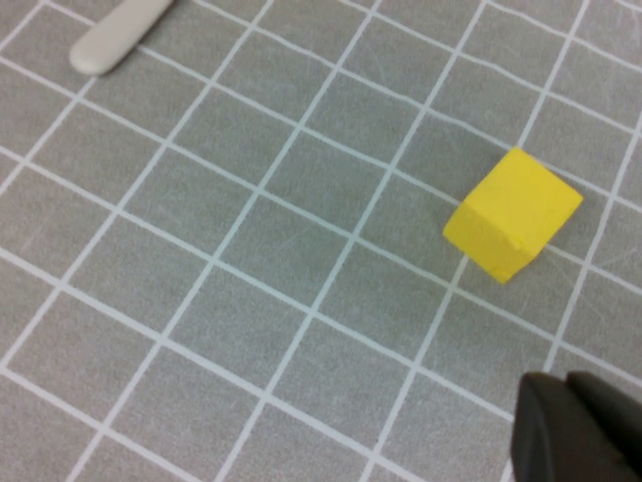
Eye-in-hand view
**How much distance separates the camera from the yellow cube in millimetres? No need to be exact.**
239

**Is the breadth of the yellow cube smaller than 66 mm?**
Yes.

